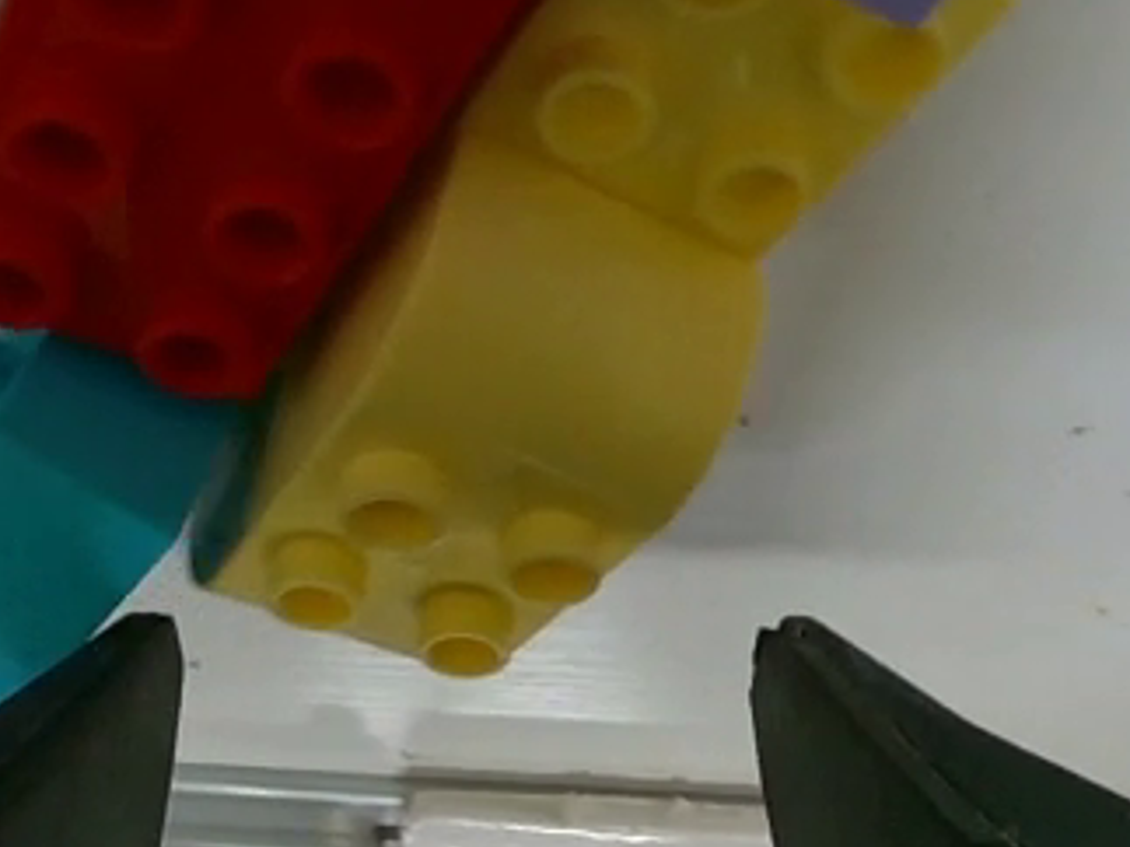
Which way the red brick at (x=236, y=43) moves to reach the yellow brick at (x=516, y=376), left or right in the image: right.
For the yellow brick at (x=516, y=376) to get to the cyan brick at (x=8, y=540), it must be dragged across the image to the left.
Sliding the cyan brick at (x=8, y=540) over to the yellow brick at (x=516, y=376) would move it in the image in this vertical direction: up.
